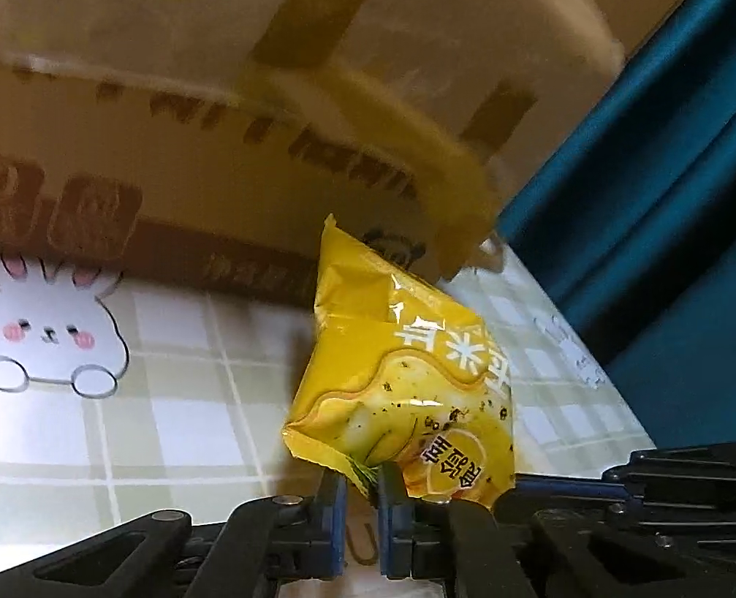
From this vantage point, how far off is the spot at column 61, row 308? 0.190 m
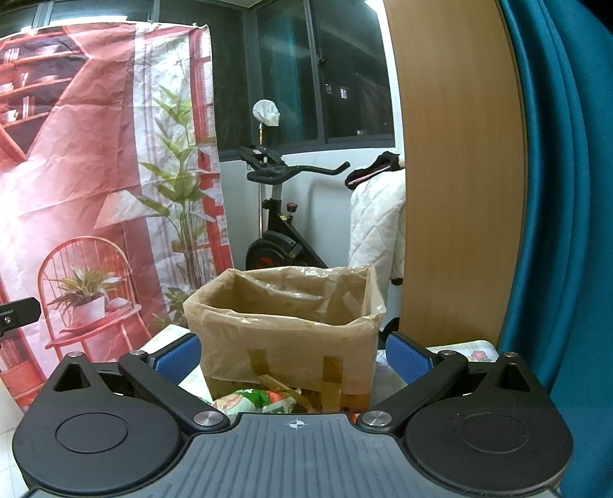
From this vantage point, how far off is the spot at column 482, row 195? 0.543 m
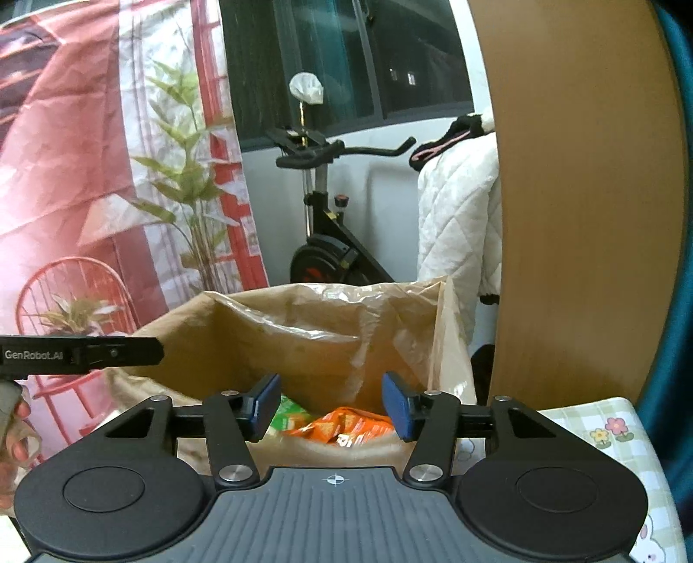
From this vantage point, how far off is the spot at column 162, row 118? 0.781 m
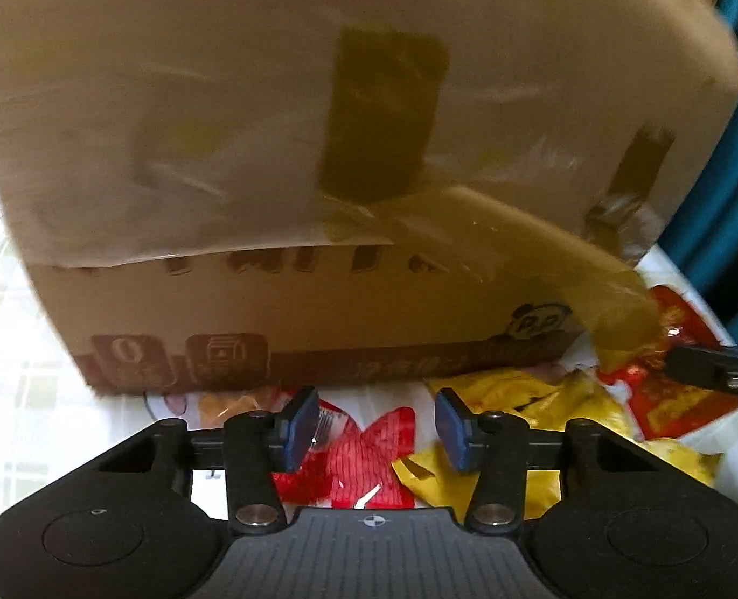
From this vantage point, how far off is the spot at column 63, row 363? 0.173 m
